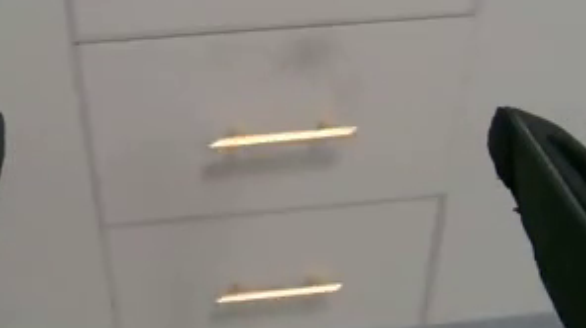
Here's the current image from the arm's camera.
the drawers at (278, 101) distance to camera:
70 centimetres.
